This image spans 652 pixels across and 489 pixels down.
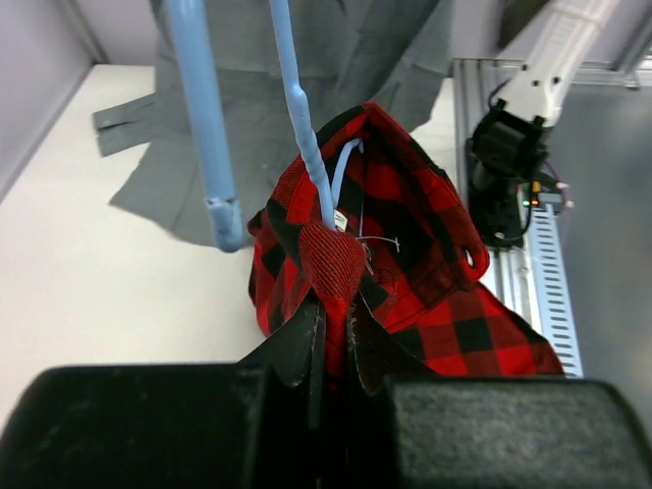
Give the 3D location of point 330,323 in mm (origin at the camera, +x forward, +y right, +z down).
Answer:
(107, 0, 21)

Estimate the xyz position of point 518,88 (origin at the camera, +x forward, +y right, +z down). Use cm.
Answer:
(43.8, 20.8, -17.4)

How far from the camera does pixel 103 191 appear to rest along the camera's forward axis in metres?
0.62

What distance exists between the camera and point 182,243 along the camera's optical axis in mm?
566

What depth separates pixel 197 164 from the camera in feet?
2.10

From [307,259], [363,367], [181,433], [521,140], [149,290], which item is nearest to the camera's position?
[181,433]

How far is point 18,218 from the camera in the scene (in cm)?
60.5

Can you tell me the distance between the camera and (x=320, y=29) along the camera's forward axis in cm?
51.4

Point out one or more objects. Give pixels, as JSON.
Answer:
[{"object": "small neck tag", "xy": [338, 220]}]

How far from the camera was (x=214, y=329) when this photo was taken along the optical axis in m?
0.50

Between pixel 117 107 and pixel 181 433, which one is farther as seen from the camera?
pixel 117 107

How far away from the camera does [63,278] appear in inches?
21.52

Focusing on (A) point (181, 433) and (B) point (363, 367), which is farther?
(B) point (363, 367)

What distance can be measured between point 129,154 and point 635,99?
2.834 feet

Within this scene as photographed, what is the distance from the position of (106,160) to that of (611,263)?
0.78 meters

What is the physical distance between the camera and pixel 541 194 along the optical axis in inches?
22.58

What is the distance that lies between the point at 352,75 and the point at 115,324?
17.42 inches

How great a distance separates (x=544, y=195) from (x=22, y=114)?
86.5 centimetres
